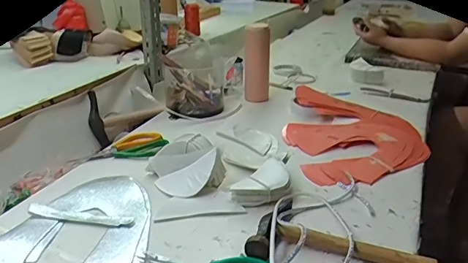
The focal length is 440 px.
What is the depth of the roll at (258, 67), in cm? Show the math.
Opposite edges: (258, 22), (255, 103)
Actual size ≈ 20.0 cm
Size in pixels = √((258 - 255)² + (103 - 22)²) = 81 px
Depth = focal length · actual size / size in pixels = 440 · 20.0 / 81 = 108.6 cm
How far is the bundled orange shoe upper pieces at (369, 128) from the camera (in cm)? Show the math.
Opposite edges: (287, 123), (415, 165)
Actual size ≈ 27.5 cm
Size in pixels = √((415 - 287)² + (165 - 123)²) = 135 px
Depth = focal length · actual size / size in pixels = 440 · 27.5 / 135 = 89.6 cm
